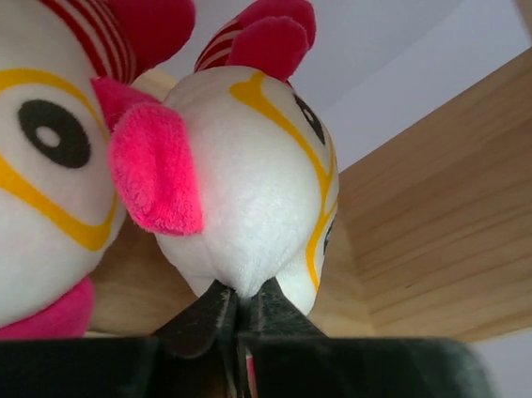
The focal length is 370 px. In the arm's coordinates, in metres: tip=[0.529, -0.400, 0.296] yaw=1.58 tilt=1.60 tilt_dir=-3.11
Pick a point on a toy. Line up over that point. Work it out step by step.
Toy: at (42, 208)
Where the gripper would land: (249, 270)
Offset right in the picture ≈ -0.076 m
Offset up in the picture ≈ -0.019 m, after correcting for the viewing angle (in raw pixels, the point is above the landing spot)
Picture right, in the arm's axes = (cos(yaw), sin(yaw)) = (cos(1.58), sin(1.58)) = (-0.009, 1.000)
Picture up, in the arm's axes = (-sin(yaw), cos(yaw)) = (-1.000, -0.009)
Move = offset right · picture right + offset up · picture up = -0.076 · (-0.009, 1.000) + (-0.019) · (-1.000, -0.009) = (0.020, -0.076) m
New position = tip + move = (0.529, -0.400) + (0.020, -0.076) = (0.549, -0.476) m
Length of the move = √(0.020² + (-0.076)²) = 0.079 m
Lined up already (within 0.02 m)? 0.079 ≥ 0.02, so no
